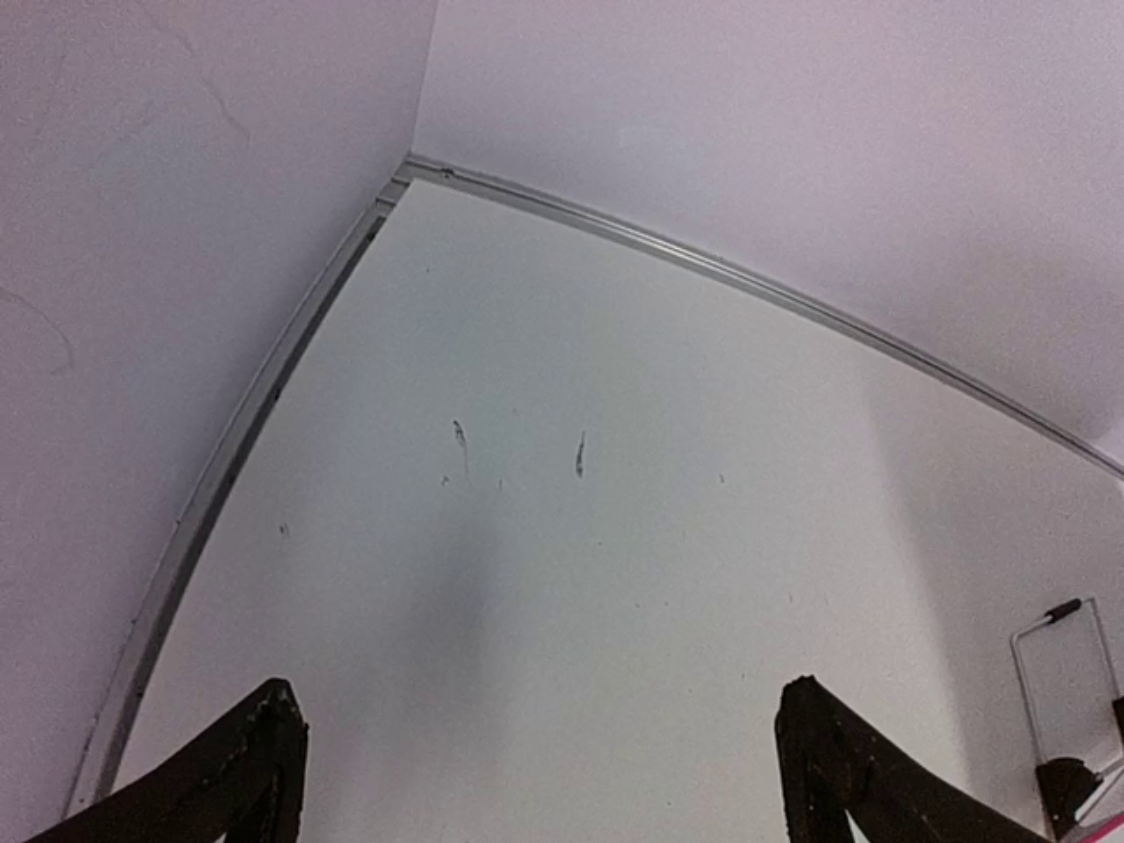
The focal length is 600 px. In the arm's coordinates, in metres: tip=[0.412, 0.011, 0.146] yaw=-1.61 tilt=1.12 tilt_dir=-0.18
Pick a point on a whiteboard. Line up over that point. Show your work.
Whiteboard: at (568, 496)
Spot straight below the gripper: (443, 761)
Offset right in the picture ≈ 0.050 m
Offset up in the picture ≈ 0.128 m
Picture right, in the arm's axes = (cos(yaw), sin(yaw)) = (cos(-1.61), sin(-1.61)) = (-0.039, -0.999)
Picture up, in the arm's axes = (-sin(yaw), cos(yaw)) = (0.999, -0.039)
Move = offset right × picture right + offset up × picture up = 0.050 × (-0.039, -0.999) + 0.128 × (0.999, -0.039) = (0.126, -0.055) m
New position = tip + move = (0.412, 0.011) + (0.126, -0.055) = (0.538, -0.044) m
Distance to move = √(0.126² + (-0.055)²) = 0.137 m
Already lined up (within 0.02 m)? 0.137 ≥ 0.02, so no
